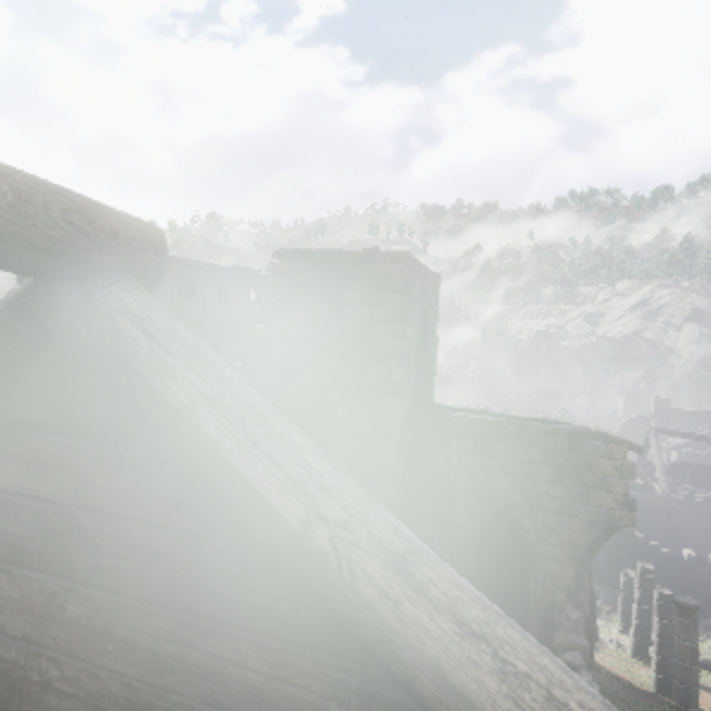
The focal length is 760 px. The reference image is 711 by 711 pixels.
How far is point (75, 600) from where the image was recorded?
3.31 m

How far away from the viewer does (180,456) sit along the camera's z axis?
315 centimetres

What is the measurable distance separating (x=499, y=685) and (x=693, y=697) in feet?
73.1

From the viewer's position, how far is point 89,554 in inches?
130

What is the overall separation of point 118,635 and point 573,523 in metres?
20.9

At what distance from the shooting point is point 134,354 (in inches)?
125

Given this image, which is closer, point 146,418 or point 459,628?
point 459,628

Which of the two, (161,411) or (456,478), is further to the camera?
(456,478)

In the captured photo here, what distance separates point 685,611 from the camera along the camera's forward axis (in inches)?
880

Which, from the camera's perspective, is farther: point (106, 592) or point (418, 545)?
point (106, 592)

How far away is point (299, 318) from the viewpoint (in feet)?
77.2

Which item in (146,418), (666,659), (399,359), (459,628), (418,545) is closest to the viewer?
(459,628)

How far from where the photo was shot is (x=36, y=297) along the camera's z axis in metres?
3.39

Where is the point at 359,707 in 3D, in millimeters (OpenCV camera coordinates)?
(-24, 1203, 2918)

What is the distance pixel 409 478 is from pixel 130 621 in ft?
68.3

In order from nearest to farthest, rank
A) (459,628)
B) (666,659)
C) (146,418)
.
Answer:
(459,628)
(146,418)
(666,659)

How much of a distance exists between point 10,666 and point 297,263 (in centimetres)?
2064

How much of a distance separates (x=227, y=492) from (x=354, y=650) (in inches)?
27.4

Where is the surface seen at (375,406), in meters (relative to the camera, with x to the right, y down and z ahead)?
(0.40, 1.35, 22.94)

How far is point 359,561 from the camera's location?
9.18ft

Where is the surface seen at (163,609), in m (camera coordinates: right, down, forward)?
(-0.80, 1.02, 3.18)

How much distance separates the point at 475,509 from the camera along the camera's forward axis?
76.8ft

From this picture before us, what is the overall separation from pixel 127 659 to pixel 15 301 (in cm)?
162
